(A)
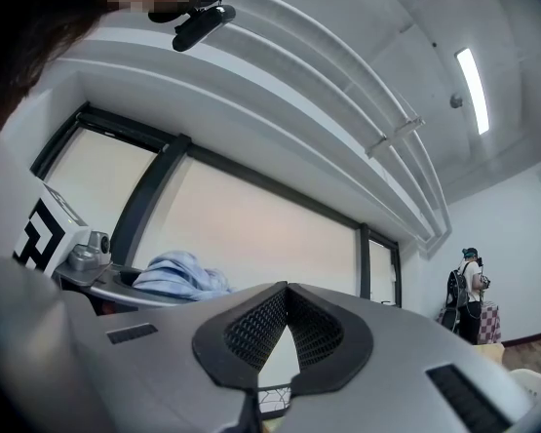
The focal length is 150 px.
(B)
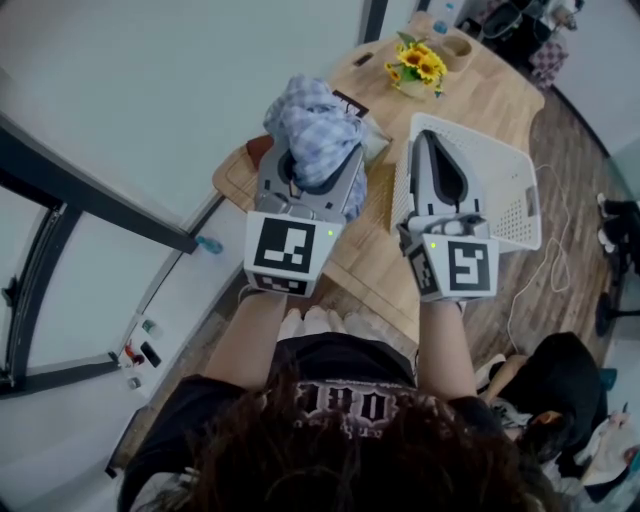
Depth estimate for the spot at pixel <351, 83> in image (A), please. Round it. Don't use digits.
fifty-eight centimetres

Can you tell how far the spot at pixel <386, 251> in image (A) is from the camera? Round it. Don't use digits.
one hundred fifty-seven centimetres

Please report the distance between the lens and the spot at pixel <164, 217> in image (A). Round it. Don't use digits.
sixty-nine centimetres

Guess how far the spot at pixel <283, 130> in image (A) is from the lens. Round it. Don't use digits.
seventy-nine centimetres

